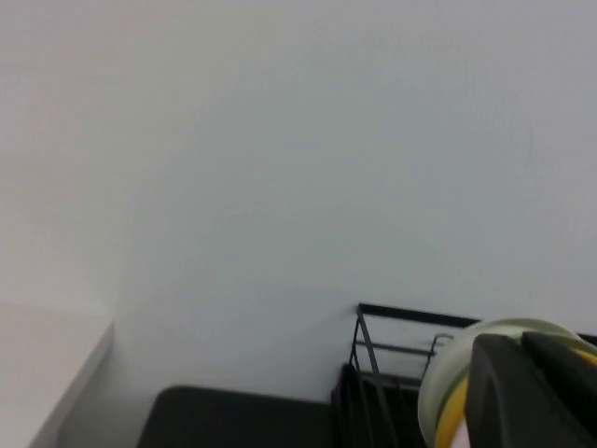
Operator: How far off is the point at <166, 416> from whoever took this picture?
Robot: 27.5 inches
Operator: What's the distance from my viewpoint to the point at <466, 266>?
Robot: 28.1 inches
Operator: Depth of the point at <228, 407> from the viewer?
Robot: 29.0 inches
